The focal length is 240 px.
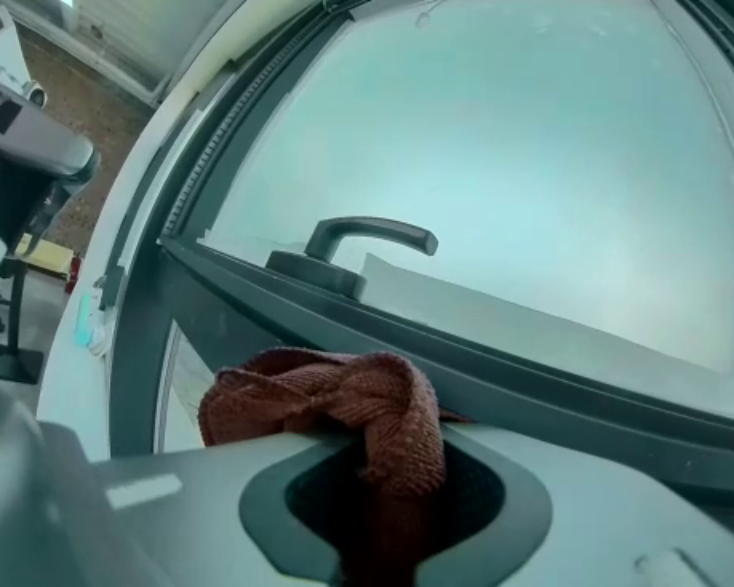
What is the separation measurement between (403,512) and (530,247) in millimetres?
178

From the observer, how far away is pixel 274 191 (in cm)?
35.9

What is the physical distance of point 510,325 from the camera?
148mm

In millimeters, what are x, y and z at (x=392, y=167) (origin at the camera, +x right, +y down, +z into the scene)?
(25, -135, 240)

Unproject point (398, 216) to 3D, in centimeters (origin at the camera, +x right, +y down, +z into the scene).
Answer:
(2.9, -7.2, 21.8)

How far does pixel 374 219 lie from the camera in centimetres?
17.7

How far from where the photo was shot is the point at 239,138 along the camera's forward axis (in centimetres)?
44.3

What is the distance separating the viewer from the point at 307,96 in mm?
427

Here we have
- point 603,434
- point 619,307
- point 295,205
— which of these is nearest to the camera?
point 603,434

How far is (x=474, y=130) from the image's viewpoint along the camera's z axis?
200 millimetres

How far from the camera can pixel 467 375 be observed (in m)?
0.10

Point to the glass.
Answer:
(533,138)

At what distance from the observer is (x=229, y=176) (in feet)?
1.50

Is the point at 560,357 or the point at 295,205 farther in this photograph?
the point at 295,205

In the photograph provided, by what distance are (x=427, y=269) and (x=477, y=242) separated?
0.04 metres

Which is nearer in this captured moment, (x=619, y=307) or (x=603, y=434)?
(x=603, y=434)

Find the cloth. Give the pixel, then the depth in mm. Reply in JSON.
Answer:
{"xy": [328, 397], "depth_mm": 84}

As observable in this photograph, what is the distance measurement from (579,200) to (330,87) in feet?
1.58

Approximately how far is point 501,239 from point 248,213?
0.38 meters
